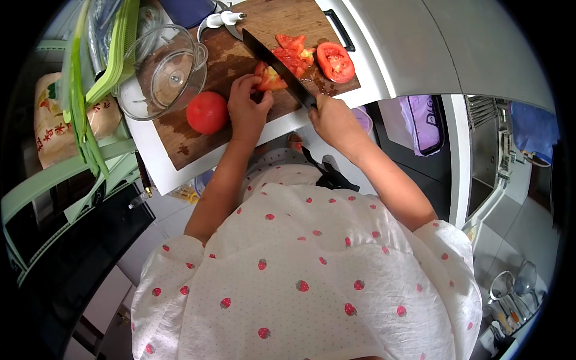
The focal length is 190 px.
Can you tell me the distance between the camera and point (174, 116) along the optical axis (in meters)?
0.321

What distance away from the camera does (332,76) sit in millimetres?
293

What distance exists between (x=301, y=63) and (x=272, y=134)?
163 millimetres

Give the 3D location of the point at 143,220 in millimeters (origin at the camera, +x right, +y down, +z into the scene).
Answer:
(-1131, 266, 1170)

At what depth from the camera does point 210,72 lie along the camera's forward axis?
0.990 ft

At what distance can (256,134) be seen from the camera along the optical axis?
292 mm

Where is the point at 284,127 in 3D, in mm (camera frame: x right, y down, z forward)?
(2, -126, 378)

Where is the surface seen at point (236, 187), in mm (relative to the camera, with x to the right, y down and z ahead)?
(-77, 0, 298)

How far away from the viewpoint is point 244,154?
0.962ft

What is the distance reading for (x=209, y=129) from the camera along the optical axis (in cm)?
31.2

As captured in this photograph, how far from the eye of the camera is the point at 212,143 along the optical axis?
1.172 feet

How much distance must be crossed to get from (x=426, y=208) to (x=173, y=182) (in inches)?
20.22

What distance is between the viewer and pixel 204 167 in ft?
1.239

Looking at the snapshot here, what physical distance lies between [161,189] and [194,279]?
357mm

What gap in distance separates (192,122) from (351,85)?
0.327 meters

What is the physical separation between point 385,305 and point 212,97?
367 mm

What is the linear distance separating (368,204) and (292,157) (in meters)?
0.480

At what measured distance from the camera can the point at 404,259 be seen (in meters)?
0.148
